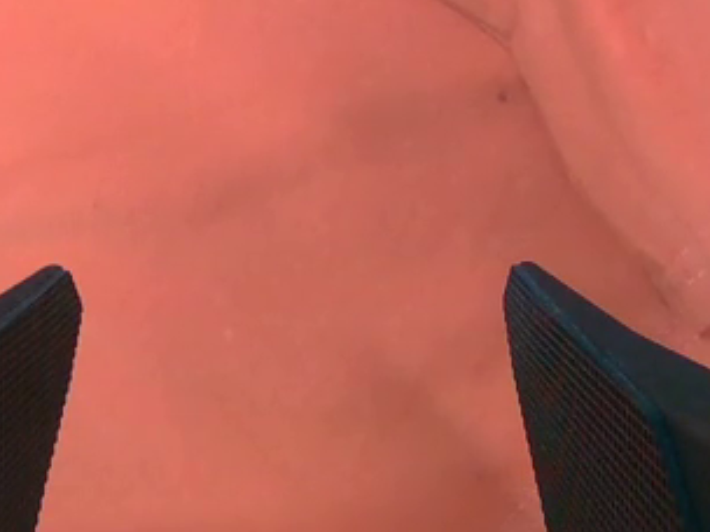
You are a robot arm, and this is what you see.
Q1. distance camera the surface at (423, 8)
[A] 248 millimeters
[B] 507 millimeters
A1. [A] 248 millimeters

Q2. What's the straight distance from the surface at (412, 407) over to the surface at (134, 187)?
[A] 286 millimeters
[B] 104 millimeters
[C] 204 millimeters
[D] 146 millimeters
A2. [B] 104 millimeters

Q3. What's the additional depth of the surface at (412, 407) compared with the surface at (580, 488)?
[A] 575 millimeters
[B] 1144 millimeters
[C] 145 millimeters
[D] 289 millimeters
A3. [C] 145 millimeters

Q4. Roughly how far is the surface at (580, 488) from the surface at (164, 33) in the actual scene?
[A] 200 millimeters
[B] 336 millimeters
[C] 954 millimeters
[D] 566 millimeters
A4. [A] 200 millimeters

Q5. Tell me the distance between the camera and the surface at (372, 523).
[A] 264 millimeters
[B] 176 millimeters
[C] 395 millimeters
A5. [A] 264 millimeters

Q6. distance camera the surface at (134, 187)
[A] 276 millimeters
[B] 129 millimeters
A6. [A] 276 millimeters

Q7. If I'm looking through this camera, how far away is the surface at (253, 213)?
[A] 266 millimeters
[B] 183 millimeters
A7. [A] 266 millimeters

